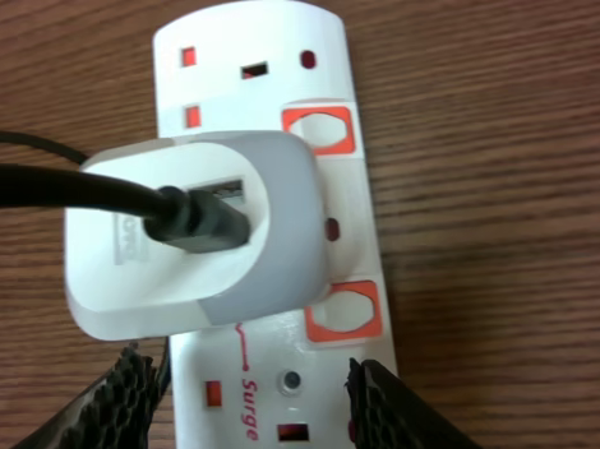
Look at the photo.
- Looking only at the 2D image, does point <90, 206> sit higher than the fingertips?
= Yes.
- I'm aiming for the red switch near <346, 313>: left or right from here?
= right
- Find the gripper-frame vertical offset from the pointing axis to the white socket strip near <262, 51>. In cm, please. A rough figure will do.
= 7 up
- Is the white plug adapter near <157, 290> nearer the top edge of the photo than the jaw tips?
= Yes.
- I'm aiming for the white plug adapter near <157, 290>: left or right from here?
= left
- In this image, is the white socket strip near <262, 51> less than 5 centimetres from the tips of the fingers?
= No.
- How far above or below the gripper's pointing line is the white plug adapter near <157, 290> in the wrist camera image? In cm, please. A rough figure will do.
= 2 up
